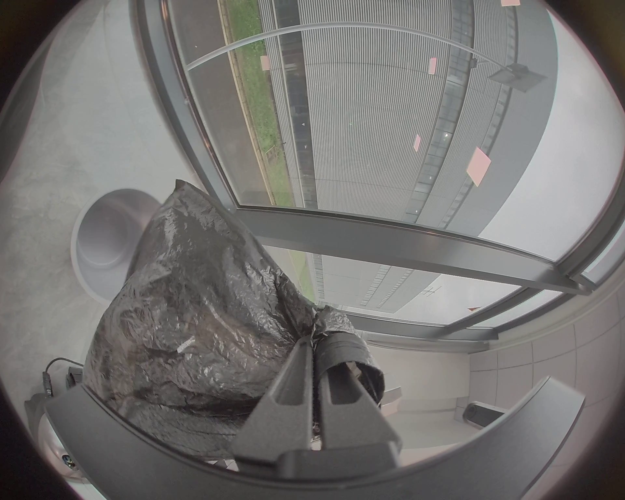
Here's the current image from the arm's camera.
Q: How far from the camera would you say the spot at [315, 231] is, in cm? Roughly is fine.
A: About 65 cm from the camera.
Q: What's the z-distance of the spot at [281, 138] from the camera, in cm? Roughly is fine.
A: The camera is 46 cm from the spot at [281, 138].
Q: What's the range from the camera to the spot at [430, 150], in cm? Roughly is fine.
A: Roughly 37 cm from the viewpoint.
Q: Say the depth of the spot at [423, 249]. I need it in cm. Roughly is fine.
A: Around 55 cm.
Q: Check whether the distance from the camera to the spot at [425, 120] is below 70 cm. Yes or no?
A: yes
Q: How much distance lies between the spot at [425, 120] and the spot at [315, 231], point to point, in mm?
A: They're about 514 mm apart.
